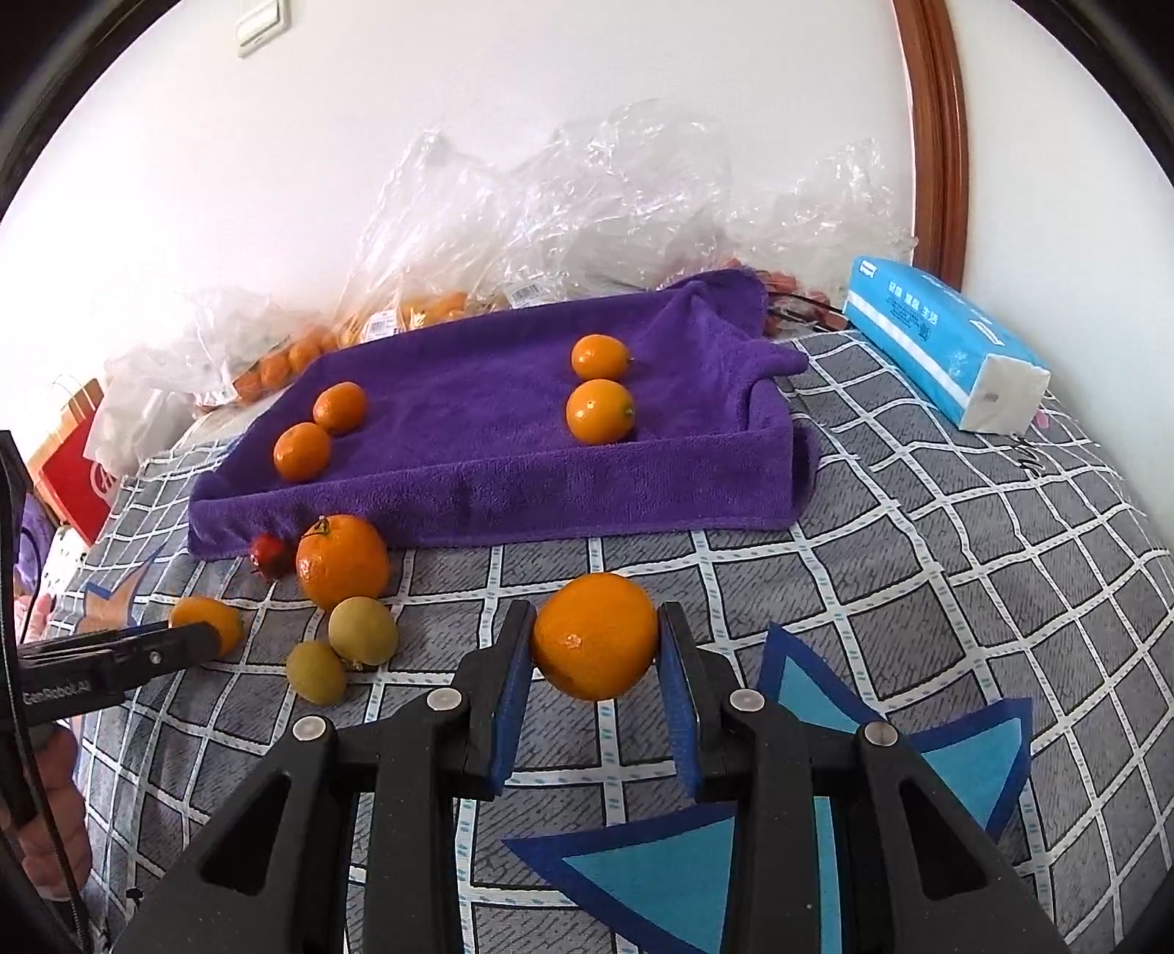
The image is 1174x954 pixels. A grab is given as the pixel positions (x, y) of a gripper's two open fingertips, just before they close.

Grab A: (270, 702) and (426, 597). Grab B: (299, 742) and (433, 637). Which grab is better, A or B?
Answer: A

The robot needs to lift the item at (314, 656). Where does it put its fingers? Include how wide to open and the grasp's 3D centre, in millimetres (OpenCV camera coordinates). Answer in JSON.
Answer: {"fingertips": [[285, 704], [413, 611]], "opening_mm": 68, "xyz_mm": [-95, 61, 147]}

